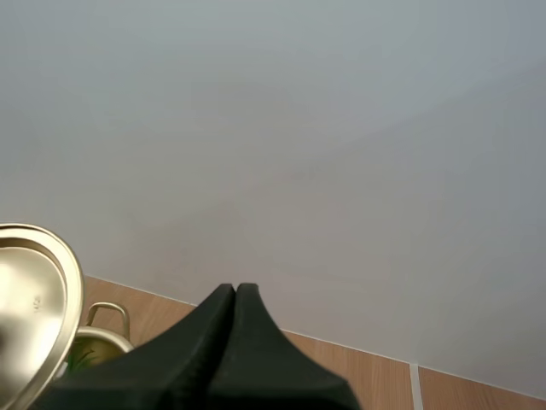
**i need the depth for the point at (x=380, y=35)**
0.258 m

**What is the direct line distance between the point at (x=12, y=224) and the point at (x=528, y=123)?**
0.439 m

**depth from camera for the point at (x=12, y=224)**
0.280 m

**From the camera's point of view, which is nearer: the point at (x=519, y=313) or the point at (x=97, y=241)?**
the point at (x=519, y=313)

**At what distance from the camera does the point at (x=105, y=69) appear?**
0.332 m

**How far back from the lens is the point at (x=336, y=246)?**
0.390 m

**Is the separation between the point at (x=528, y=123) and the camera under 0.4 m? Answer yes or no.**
yes

